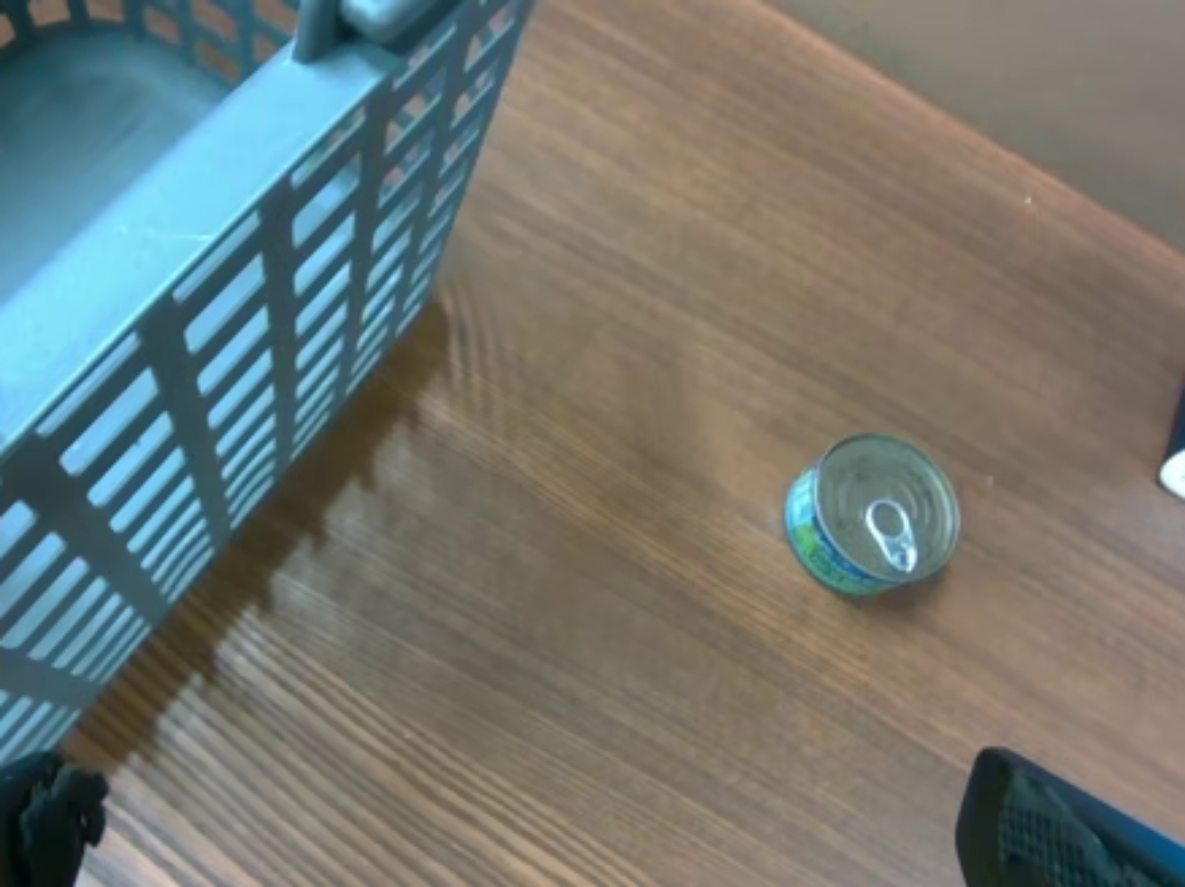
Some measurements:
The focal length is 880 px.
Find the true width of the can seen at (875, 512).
Approx. 82 millimetres
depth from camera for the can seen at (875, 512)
Approx. 416 millimetres
